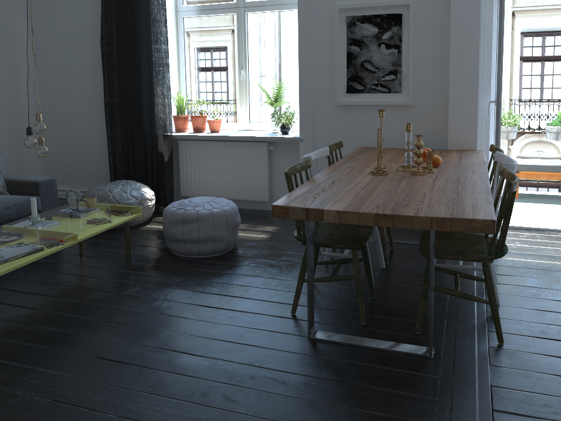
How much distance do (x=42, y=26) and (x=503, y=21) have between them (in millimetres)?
4744

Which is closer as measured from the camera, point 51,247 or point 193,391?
point 193,391

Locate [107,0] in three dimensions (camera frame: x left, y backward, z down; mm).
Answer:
(1770, -5208, -2129)

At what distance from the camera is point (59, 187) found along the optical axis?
6.14m

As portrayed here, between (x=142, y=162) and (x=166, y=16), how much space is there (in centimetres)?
151

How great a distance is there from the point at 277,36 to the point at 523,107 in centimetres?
846

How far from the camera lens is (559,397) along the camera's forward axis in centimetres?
234

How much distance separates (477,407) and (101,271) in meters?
2.61

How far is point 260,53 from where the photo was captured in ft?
17.9

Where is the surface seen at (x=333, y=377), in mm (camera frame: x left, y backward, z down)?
(-237, -2493, 738)

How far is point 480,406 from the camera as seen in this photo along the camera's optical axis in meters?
2.27

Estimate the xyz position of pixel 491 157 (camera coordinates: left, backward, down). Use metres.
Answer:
(-1.51, -3.80, -0.38)

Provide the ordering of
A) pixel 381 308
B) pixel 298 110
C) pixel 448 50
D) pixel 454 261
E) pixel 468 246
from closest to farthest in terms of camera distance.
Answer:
pixel 468 246, pixel 381 308, pixel 454 261, pixel 448 50, pixel 298 110

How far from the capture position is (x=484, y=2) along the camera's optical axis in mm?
4188

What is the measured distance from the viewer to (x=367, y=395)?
2.37 m

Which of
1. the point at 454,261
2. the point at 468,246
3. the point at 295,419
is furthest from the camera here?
the point at 454,261

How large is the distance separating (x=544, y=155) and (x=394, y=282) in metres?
9.97

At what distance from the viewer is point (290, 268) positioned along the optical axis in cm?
383

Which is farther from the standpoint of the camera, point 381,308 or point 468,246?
point 381,308

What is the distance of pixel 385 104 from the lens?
15.2ft

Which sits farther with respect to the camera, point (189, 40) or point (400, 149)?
point (189, 40)

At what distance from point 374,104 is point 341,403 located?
2.98m

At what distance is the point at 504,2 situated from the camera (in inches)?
161
